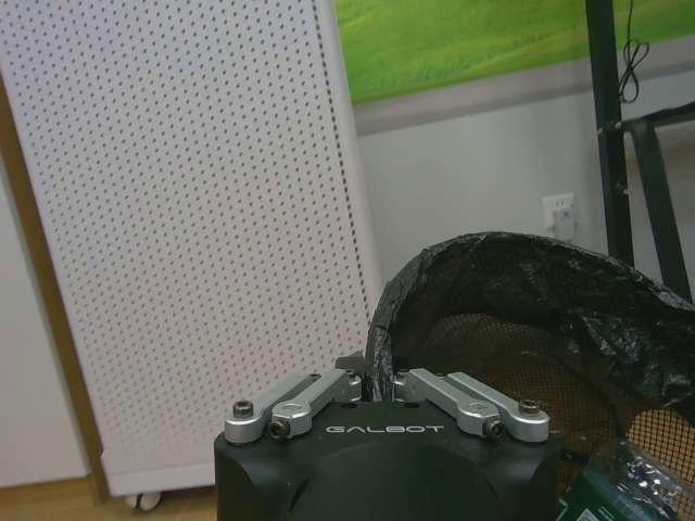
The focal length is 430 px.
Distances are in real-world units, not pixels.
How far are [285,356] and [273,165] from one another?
1.030 ft

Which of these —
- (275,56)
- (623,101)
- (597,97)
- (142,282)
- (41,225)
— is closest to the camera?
(275,56)

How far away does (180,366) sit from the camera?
0.732 metres

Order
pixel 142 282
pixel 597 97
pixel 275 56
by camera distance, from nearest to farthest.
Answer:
pixel 275 56 → pixel 142 282 → pixel 597 97

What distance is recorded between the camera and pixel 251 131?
66.9 cm

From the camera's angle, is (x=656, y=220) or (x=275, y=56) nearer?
(x=275, y=56)

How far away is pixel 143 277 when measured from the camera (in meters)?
0.714

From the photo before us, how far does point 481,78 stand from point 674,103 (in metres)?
0.496

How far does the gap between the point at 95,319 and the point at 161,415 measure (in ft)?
0.661

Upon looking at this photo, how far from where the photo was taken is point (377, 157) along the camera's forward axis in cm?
117.3

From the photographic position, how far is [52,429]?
0.810 m

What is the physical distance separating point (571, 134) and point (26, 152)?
1209 millimetres

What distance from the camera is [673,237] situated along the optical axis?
859 mm

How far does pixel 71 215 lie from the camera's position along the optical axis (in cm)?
70.7

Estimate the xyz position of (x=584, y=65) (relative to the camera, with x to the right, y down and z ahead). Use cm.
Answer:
(61.0, -52.3, 109.4)

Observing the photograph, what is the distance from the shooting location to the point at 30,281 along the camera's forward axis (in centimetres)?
76.8

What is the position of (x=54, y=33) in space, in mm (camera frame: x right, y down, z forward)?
(-460, -368, 663)

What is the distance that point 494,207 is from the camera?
3.834ft

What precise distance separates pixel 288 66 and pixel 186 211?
0.279m

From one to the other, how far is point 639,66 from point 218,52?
105.7cm

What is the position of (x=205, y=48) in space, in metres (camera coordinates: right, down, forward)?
(-0.220, -0.339, 0.654)

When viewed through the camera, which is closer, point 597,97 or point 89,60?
point 89,60

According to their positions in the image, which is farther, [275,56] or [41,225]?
[41,225]
